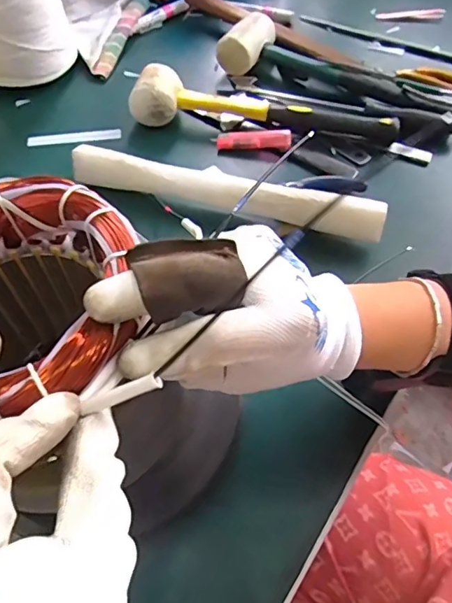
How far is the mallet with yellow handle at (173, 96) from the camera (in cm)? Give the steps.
Endpoints: (128, 98), (397, 118)
Actual size ≈ 29.3 cm
Size in the image = √((397 − 128)² + (118 − 98)²) = 270 px
Focal length ≈ 510 px
Distance from the camera = focal length × actual size / size in the image = 510 × 29.3 / 270 = 55.3 cm
